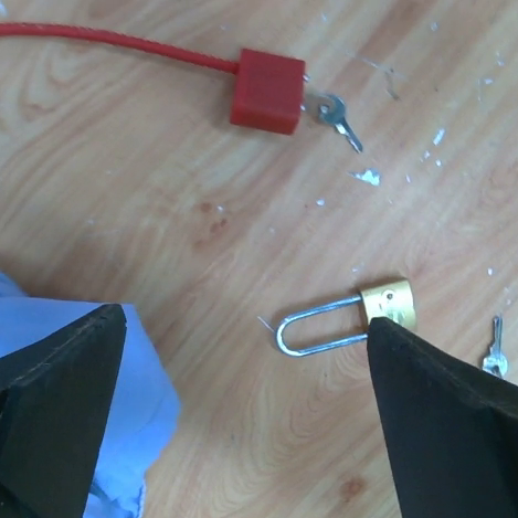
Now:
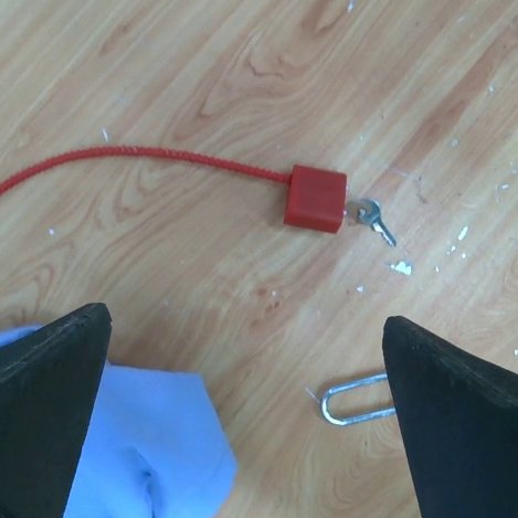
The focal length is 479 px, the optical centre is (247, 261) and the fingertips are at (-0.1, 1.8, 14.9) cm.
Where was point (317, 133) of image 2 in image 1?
[270, 10]
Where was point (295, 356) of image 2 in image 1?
[246, 280]
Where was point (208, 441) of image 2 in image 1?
[147, 382]
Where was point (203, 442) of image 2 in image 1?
[142, 384]
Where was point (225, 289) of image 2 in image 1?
[163, 205]
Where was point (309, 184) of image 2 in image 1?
[260, 74]
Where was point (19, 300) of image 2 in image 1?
out of view
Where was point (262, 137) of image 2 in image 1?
[202, 15]
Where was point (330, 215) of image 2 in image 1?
[286, 114]
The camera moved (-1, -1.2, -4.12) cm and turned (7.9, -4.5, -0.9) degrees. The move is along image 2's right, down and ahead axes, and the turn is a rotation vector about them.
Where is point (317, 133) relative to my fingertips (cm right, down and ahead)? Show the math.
Match in image 1: (270, 10)
Lens distortion: small
Without the rotation = (270, 10) rotated by (-7.9, 4.5, 0.9) degrees = (309, 88)
Parallax in y = 88 - 133 = -45 px
Pixels from centre = 88 - 261 = -173 px
Depth = (focal length · move down - pixels from centre · move ahead) / parallax = (479 · (-1.2) - (-173) · (-4.12)) / (-45) = (-574.8 - 712.76) / (-45) = -1287.56 / (-45) = 28.6 cm
Right of the camera = (x - centre x) · depth / focal length = (317 - 247) · 28.6 / 479 = 4.2 cm
Down from the camera = (y - centre y) · depth / focal length = (133 - 261) · 28.6 / 479 = -7.6 cm
From the fingertips = (right, down, depth) - fingertips = (4.2, -7.6, 28.6) - (-0.1, 1.8, 14.9) = (4.3, -9.4, 13.7) cm
Between the fingers? no
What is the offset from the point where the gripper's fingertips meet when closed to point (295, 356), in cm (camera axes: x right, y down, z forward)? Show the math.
Match in image 1: (246, 280)
Lens distortion: small
Without the rotation = (246, 280) rotated by (-7.9, 4.5, 0.9) degrees = (283, 347)
Parallax in x = 283 - 295 = -12 px
Pixels from centre = 283 - 247 = 36 px
Depth = (focal length · move right - pixels from centre · move ahead) / parallax = (479 · (-1) - 36 · (-4.12)) / (-12) = (-479 - (-148.32)) / (-12) = -330.68 / (-12) = 27.6 cm
Right of the camera = (x - centre x) · depth / focal length = (295 - 247) · 27.6 / 479 = 2.8 cm
Down from the camera = (y - centre y) · depth / focal length = (356 - 261) · 27.6 / 479 = 5.5 cm
From the fingertips = (right, down, depth) - fingertips = (2.8, 5.5, 27.6) - (-0.1, 1.8, 14.9) = (2.9, 3.7, 12.7) cm
Between the fingers? no
